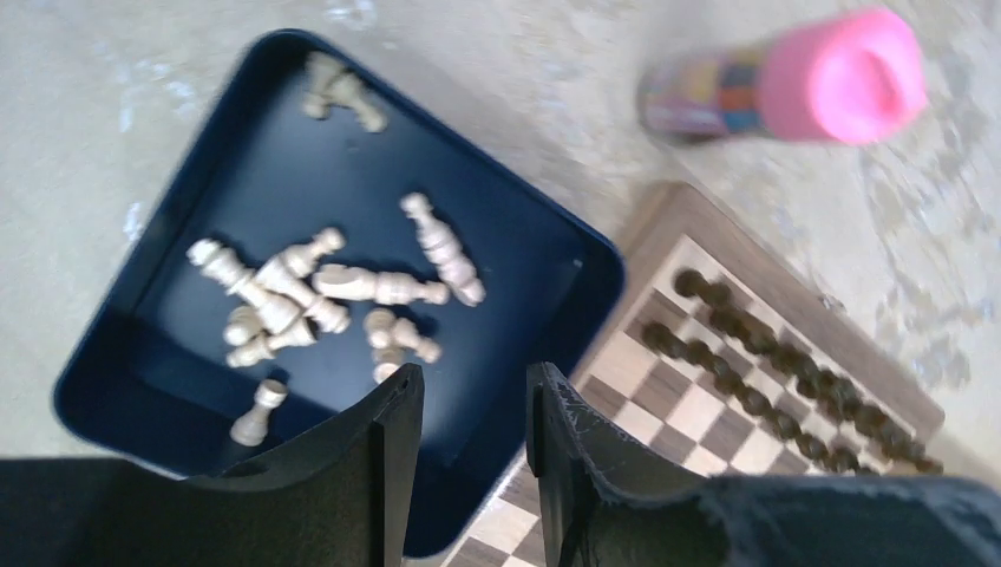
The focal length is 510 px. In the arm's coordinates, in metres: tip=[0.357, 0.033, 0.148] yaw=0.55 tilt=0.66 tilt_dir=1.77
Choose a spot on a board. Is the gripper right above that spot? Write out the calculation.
Board: pixel (648, 390)
Spot straight below the gripper: (433, 288)
Error right in the picture: about 0.120 m
Error up in the picture: about -0.064 m
Picture right, in the arm's axes = (cos(yaw), sin(yaw)) = (cos(0.55), sin(0.55)) = (0.853, 0.523)
Picture up, in the arm's axes = (-sin(yaw), cos(yaw)) = (-0.523, 0.853)
Move = error right * picture right + error up * picture up = 0.120 * (0.853, 0.523) + (-0.064) * (-0.523, 0.853) = (0.136, 0.008) m
Goal = tip + move = (0.357, 0.033) + (0.136, 0.008) = (0.493, 0.041) m
Distance to move = sqrt(0.136^2 + 0.008^2) = 0.136 m
Lined up (within 0.02 m)? 0.136 >= 0.02, so no
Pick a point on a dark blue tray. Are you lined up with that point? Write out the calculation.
Dark blue tray: pixel (282, 176)
Spot straight below the gripper: (433, 288)
Error right in the picture: about -0.069 m
Error up in the picture: about 0.056 m
Picture right, in the arm's axes = (cos(yaw), sin(yaw)) = (cos(0.55), sin(0.55)) = (0.853, 0.523)
Picture up, in the arm's axes = (-sin(yaw), cos(yaw)) = (-0.523, 0.853)
Move = error right * picture right + error up * picture up = -0.069 * (0.853, 0.523) + 0.056 * (-0.523, 0.853) = (-0.088, 0.012) m
Goal = tip + move = (0.357, 0.033) + (-0.088, 0.012) = (0.269, 0.045) m
Distance to move = sqrt((-0.088)^2 + 0.012^2) = 0.089 m
Lined up (within 0.02 m)? 0.089 >= 0.02, so no
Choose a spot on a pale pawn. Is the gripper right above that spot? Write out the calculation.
Pale pawn: pixel (210, 256)
Spot straight below the gripper: (433, 288)
Error right in the picture: about -0.102 m
Error up in the picture: about 0.020 m
Picture right, in the arm's axes = (cos(yaw), sin(yaw)) = (cos(0.55), sin(0.55)) = (0.853, 0.523)
Picture up, in the arm's axes = (-sin(yaw), cos(yaw)) = (-0.523, 0.853)
Move = error right * picture right + error up * picture up = -0.102 * (0.853, 0.523) + 0.020 * (-0.523, 0.853) = (-0.097, -0.036) m
Goal = tip + move = (0.357, 0.033) + (-0.097, -0.036) = (0.260, -0.003) m
Distance to move = sqrt((-0.097)^2 + (-0.036)^2) = 0.103 m
Lined up (within 0.02 m)? 0.103 >= 0.02, so no
